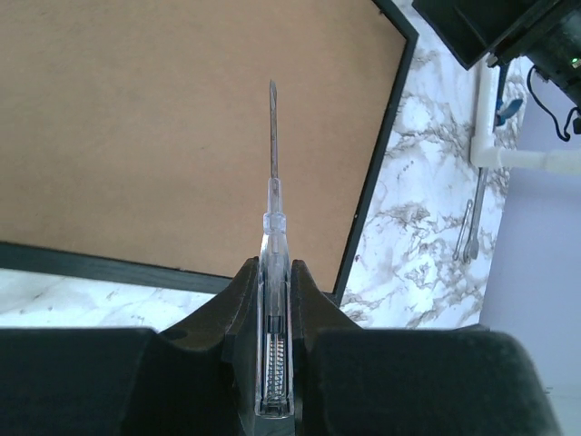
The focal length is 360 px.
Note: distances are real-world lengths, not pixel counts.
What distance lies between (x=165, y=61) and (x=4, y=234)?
0.486ft

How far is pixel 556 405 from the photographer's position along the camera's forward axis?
2.217 ft

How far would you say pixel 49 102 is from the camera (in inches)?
8.10

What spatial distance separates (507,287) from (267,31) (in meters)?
0.72

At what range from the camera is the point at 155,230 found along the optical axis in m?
0.26

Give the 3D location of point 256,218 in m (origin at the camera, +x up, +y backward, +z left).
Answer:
(0.003, -0.319, 0.033)

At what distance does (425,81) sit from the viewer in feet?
1.54

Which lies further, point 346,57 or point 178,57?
point 346,57

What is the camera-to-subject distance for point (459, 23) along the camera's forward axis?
0.31m

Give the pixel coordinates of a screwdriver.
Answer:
[273, 146]

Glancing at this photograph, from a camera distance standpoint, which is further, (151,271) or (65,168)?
(151,271)

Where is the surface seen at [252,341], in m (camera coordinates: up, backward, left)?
(-0.035, -0.104, 0.012)

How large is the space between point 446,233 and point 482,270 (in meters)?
0.20

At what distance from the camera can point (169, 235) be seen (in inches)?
10.57

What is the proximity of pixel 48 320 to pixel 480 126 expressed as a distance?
1.989ft

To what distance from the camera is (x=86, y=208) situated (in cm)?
22.8

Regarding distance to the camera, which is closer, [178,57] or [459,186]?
[178,57]

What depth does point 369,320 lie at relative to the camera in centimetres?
48.3
